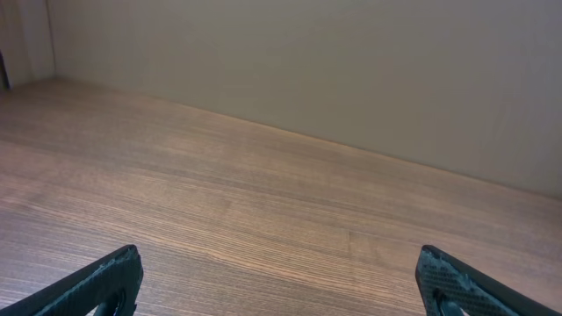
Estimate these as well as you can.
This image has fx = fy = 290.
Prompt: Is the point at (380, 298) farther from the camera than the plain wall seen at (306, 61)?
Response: No

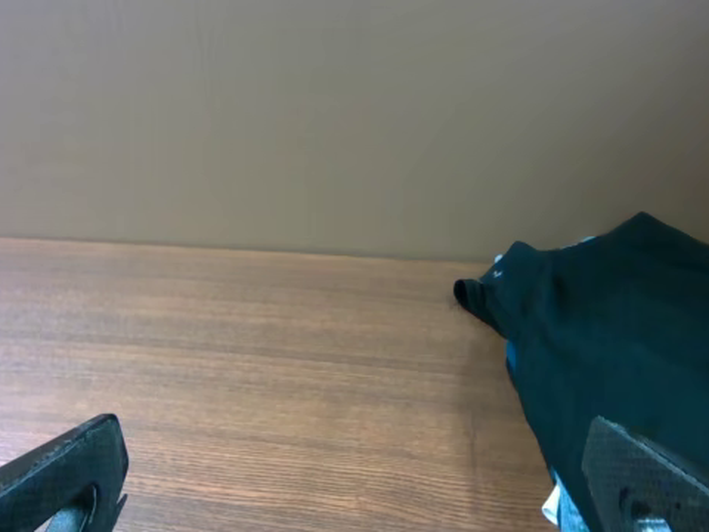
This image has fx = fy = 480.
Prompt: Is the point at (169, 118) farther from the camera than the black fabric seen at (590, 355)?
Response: Yes

